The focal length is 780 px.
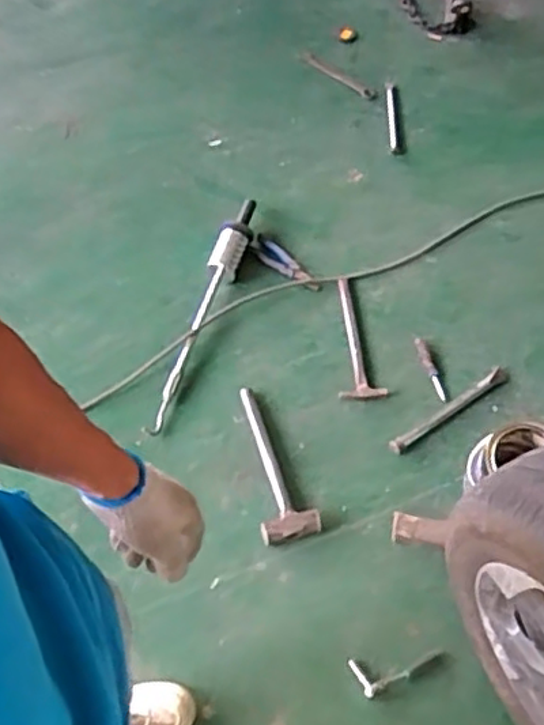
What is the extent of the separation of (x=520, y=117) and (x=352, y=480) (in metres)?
1.169

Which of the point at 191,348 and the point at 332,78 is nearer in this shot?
the point at 191,348

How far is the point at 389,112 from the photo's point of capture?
2012mm

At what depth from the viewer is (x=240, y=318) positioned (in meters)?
1.688

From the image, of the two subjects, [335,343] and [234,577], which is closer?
[234,577]

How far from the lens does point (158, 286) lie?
1686 mm

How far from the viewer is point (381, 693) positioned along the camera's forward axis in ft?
4.456

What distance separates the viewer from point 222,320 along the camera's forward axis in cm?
167.9

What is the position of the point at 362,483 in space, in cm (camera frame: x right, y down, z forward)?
(17.9, 23.7, 153.7)

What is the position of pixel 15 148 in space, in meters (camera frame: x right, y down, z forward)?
(-0.617, -0.517, 1.884)

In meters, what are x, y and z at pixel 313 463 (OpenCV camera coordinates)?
(0.084, 0.200, 1.562)

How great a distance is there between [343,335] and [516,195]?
0.621 meters

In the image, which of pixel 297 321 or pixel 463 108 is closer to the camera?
pixel 297 321

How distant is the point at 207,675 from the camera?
1389mm

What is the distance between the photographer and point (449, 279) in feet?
5.891

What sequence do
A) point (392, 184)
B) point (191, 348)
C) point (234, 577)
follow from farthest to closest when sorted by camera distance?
point (392, 184) > point (191, 348) > point (234, 577)

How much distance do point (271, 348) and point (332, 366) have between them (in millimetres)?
137

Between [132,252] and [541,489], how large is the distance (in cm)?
107.1

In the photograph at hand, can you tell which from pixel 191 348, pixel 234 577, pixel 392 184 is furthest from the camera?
pixel 392 184

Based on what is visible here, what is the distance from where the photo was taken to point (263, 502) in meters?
1.499

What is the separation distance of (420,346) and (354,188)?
1.575ft

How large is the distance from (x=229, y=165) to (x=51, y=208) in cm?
43.6

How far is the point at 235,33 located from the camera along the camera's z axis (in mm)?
2127
